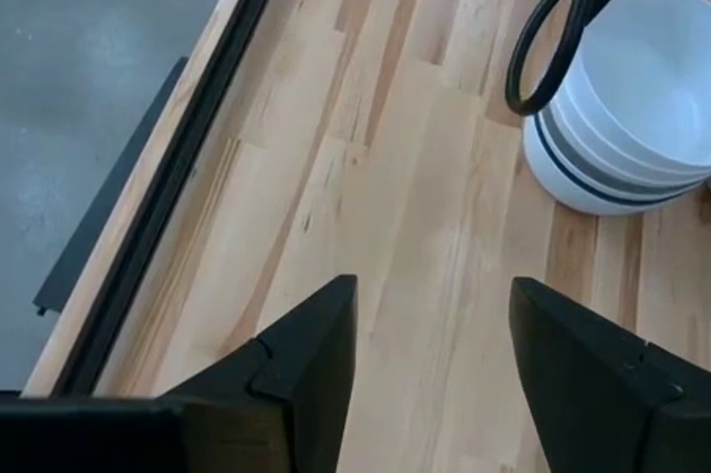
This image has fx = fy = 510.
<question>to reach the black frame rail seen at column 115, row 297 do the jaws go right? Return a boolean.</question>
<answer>false</answer>
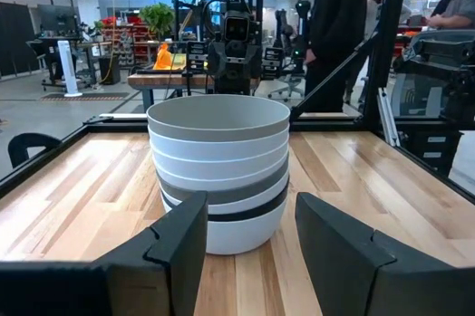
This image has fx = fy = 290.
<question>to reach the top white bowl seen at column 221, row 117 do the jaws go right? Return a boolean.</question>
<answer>false</answer>
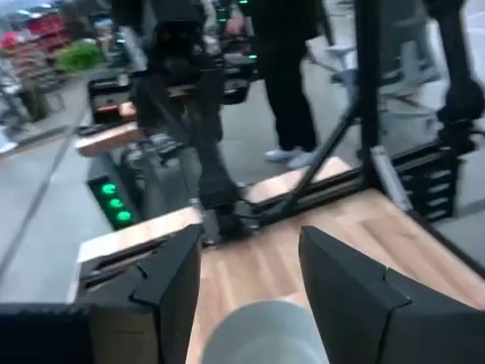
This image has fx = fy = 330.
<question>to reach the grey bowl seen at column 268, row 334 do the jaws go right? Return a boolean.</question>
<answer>true</answer>
